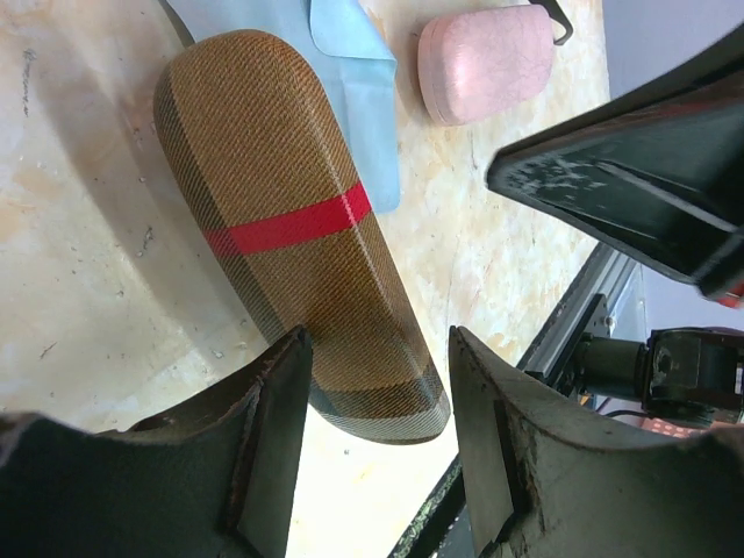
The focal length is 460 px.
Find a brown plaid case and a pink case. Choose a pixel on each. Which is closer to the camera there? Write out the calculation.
Brown plaid case: pixel (249, 133), depth ≈ 11.7 cm
Pink case: pixel (484, 61), depth ≈ 25.7 cm
Comparison: 11.7 < 25.7
Closer: brown plaid case
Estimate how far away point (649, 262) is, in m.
0.156
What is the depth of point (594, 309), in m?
0.525
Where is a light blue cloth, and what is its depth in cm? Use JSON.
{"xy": [331, 31], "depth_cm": 21.2}
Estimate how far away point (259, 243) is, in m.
0.132
